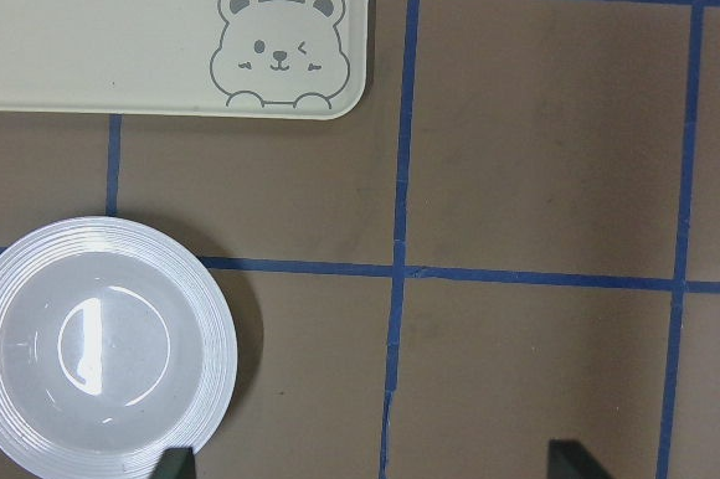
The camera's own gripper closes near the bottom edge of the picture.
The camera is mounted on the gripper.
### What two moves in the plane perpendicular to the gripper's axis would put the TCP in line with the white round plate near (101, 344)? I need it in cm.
20.2 centimeters left, then 5.9 centimeters down.

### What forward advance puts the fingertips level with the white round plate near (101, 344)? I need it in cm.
32.2 centimeters.

